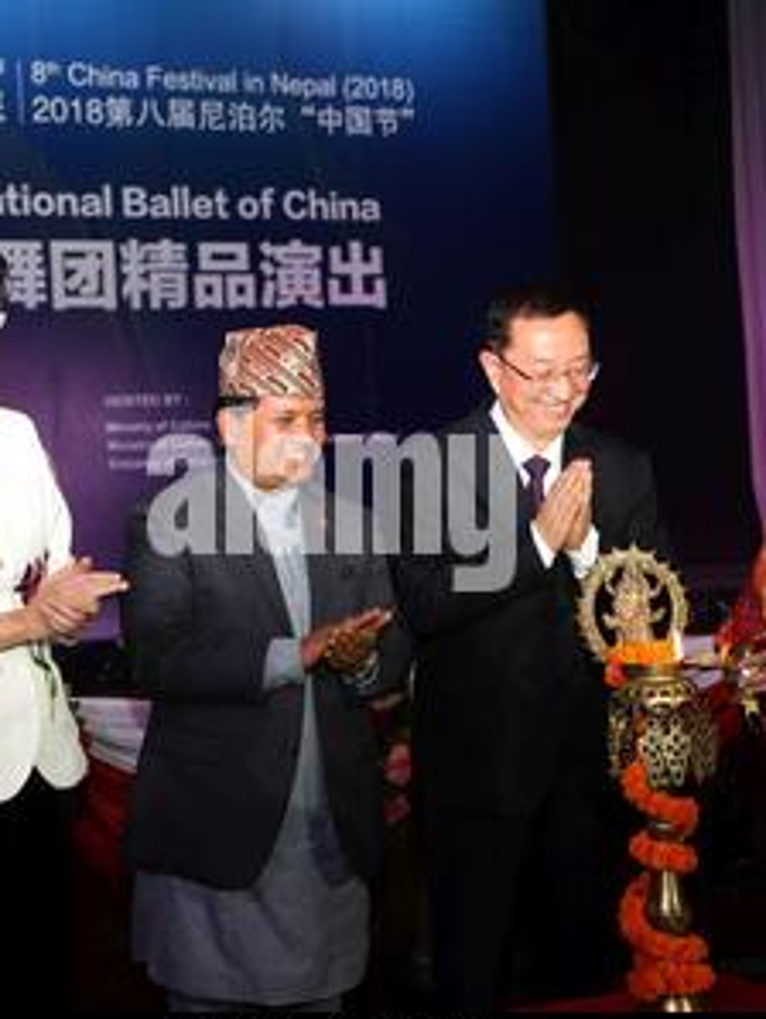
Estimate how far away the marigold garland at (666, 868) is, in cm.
202.1
